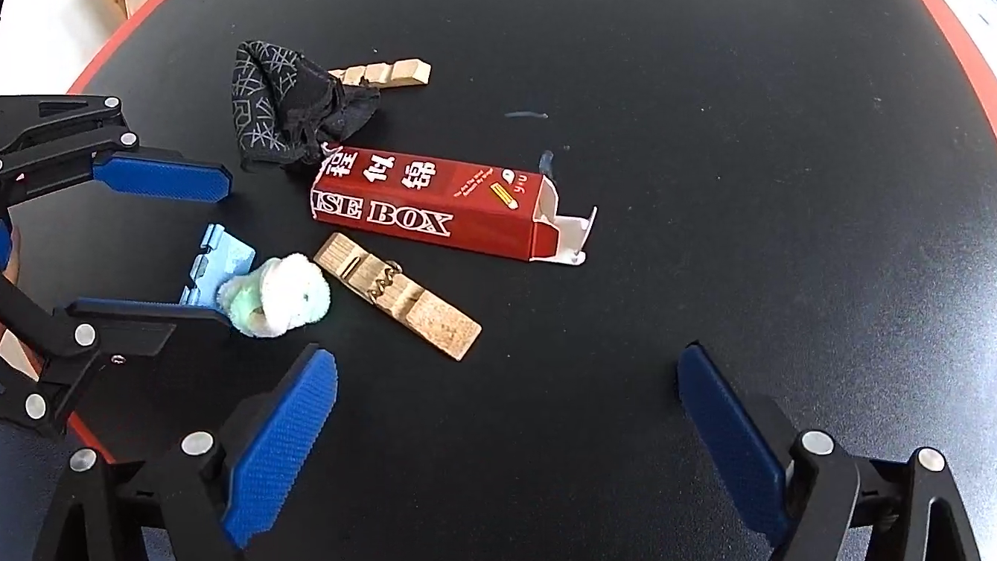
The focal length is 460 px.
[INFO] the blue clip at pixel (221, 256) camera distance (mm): 131
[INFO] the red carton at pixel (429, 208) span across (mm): 26
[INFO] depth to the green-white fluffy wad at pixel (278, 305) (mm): 114
